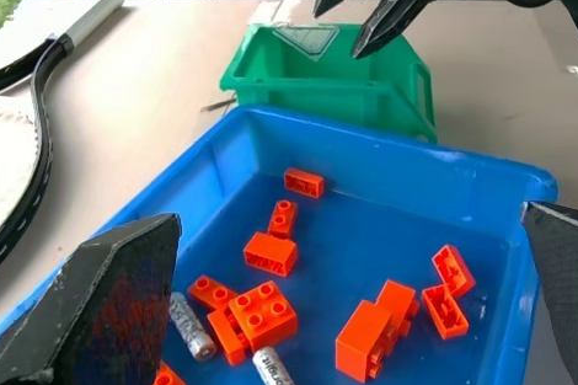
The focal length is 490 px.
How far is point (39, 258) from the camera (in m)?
0.331
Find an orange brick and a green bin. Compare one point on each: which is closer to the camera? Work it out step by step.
Orange brick: pixel (367, 337), depth ≈ 23.8 cm
Green bin: pixel (296, 67), depth ≈ 43.3 cm
Compare the depths: 23.8 < 43.3
Closer: orange brick
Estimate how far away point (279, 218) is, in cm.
32.2
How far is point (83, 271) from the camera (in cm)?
6.8
